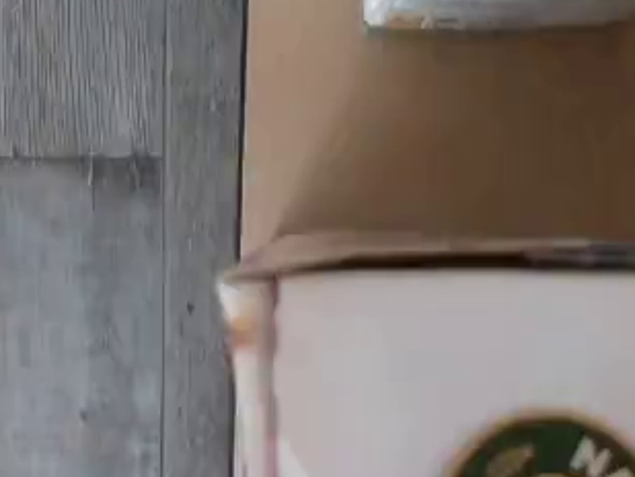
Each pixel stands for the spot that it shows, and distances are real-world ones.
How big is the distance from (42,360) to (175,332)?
4.3 cm

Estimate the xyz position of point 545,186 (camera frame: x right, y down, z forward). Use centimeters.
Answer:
(5.6, -1.3, 30.8)

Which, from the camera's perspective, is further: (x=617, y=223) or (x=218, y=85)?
(x=218, y=85)

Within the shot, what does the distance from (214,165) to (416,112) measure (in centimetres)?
9.8

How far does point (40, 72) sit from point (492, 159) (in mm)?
156

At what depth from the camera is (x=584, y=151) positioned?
30.8 cm

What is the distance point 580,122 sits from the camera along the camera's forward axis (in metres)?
0.309

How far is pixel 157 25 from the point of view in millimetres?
388

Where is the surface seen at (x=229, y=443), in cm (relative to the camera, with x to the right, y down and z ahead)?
(-2.7, 6.3, 38.5)

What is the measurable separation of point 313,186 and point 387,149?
0.067ft

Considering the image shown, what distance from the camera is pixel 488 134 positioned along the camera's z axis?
0.308m

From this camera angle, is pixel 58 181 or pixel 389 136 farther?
pixel 58 181

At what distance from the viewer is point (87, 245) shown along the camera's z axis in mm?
385

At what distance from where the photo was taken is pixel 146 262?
386 millimetres

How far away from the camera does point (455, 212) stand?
1.008 ft

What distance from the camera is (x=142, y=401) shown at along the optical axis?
1.261 ft

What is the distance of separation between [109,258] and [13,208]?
0.034 meters

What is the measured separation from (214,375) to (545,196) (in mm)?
129

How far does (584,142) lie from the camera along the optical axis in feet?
1.012

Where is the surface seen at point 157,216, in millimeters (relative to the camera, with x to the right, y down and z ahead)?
(-50, -7, 386)
